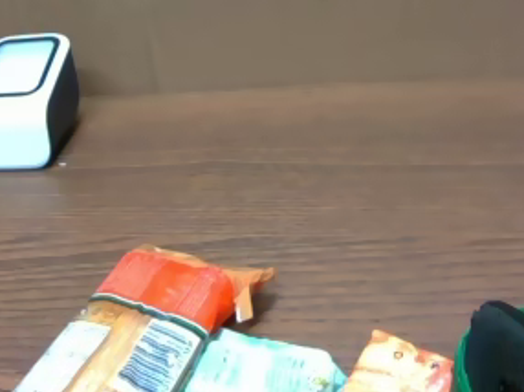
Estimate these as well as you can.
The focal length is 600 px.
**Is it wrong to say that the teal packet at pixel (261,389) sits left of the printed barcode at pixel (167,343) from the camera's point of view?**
yes

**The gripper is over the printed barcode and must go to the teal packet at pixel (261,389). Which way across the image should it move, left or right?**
right

